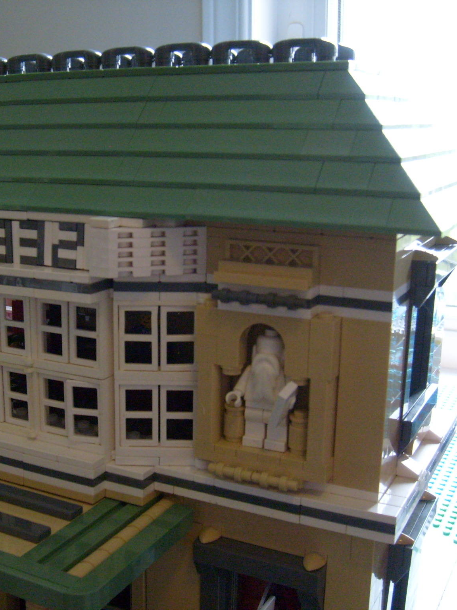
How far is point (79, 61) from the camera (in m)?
0.33
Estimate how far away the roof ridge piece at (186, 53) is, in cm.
31.3
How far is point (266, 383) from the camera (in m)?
0.28
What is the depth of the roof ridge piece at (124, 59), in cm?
32.5
